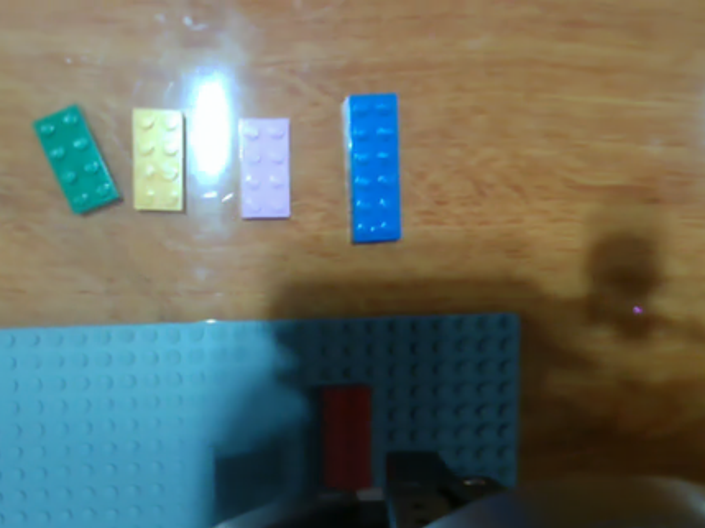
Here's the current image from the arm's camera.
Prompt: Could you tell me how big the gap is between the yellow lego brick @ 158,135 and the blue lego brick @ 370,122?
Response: Approx. 0.05 m

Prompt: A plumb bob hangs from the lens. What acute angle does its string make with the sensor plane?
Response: Approx. 80 degrees

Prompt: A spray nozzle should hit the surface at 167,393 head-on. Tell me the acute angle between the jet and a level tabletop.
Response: Approx. 90 degrees

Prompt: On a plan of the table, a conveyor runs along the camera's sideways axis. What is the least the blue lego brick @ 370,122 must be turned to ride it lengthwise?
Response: Approx. 86 degrees

